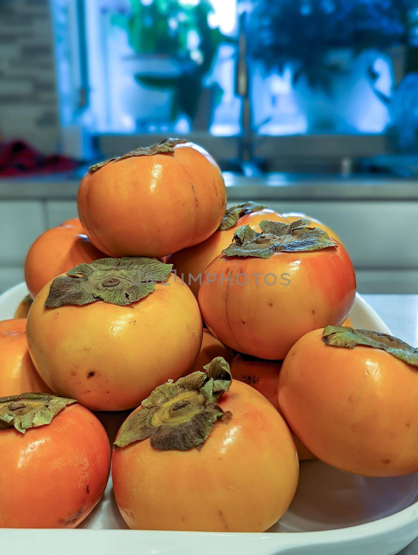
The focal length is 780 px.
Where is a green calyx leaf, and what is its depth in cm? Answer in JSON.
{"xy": [108, 282], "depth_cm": 35.5}
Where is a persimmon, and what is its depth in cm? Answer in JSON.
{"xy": [210, 470], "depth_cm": 29.6}
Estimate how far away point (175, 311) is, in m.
0.349
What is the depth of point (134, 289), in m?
0.349
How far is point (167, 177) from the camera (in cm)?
37.5
